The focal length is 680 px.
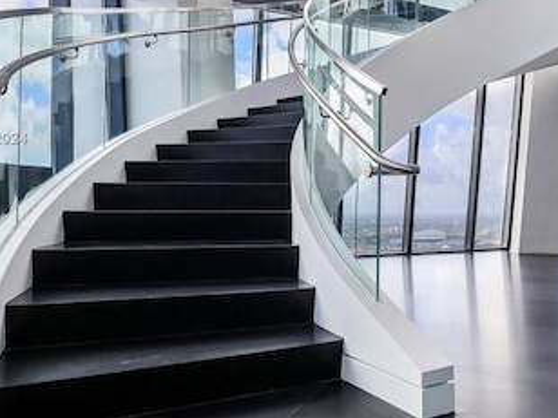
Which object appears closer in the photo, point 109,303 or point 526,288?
point 109,303

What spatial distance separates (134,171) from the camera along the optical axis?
517 centimetres

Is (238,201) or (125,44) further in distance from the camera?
(125,44)

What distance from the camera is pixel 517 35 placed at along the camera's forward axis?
313 inches

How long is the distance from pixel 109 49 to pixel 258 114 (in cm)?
161

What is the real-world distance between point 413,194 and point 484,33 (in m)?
4.25

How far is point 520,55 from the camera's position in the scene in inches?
313

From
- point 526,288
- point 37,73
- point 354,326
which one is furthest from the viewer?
point 526,288

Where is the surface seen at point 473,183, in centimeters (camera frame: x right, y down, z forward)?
(352, -45, 1198)

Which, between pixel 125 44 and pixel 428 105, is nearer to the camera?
pixel 125 44

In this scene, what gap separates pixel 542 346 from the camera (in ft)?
14.7

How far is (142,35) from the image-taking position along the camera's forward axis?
6.04 m

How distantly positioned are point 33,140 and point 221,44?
3.25m

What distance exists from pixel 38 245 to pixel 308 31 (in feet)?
7.79

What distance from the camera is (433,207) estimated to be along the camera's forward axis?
11785 mm

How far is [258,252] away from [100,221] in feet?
3.21

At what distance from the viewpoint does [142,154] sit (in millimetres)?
5532

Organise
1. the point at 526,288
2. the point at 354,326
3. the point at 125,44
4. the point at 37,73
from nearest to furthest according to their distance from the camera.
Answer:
1. the point at 354,326
2. the point at 37,73
3. the point at 125,44
4. the point at 526,288

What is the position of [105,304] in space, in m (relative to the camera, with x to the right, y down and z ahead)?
(-0.82, 0.45, 3.50)

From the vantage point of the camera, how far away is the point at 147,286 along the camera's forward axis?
152 inches

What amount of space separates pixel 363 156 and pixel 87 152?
250 cm

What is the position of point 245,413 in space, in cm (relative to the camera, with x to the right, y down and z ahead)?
(-13, 89, 314)

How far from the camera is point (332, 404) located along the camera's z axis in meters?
3.23
